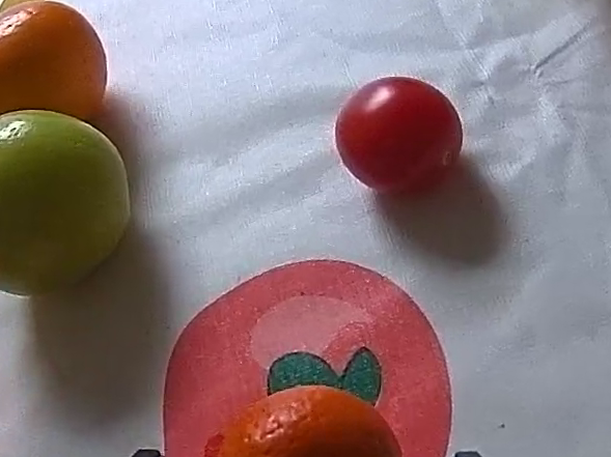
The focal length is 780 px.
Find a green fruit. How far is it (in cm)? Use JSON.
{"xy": [35, 201], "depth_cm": 20.8}
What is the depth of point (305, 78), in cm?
24.5
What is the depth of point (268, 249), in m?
0.219
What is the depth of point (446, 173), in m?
0.209
